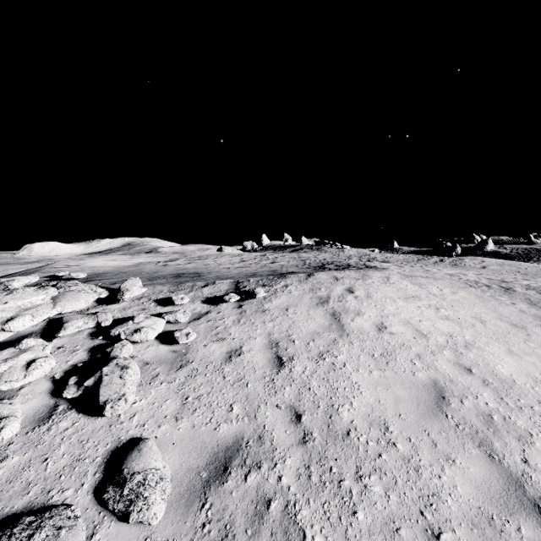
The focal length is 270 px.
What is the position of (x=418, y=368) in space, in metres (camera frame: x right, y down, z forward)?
(3.23, 2.13, 5.90)

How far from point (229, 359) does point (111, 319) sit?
11.1 ft

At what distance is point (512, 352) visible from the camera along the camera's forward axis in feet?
22.5

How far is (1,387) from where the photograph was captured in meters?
4.71

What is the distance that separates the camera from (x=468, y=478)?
146 inches

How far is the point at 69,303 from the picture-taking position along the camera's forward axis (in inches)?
288

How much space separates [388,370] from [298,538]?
11.8 feet

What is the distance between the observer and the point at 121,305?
8.05 metres

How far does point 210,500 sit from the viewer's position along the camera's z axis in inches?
132

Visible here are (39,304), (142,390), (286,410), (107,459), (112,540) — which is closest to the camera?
(112,540)

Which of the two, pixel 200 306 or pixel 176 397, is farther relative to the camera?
pixel 200 306

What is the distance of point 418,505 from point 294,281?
24.9 ft

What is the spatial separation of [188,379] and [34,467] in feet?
7.71

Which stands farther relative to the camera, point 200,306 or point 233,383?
point 200,306

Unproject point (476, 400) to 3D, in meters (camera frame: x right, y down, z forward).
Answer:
(3.87, 2.44, 5.08)

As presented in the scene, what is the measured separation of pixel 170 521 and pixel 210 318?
15.6 ft

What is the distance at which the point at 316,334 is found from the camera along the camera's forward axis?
6.97 metres

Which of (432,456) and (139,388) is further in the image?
(139,388)

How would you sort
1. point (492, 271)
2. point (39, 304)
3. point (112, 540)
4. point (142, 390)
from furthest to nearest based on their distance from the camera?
point (492, 271)
point (39, 304)
point (142, 390)
point (112, 540)

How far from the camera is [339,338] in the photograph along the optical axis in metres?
6.83

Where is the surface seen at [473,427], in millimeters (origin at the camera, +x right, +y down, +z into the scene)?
(3379, 2606, 4496)

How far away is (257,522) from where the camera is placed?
10.4ft

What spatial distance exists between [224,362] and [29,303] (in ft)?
18.2
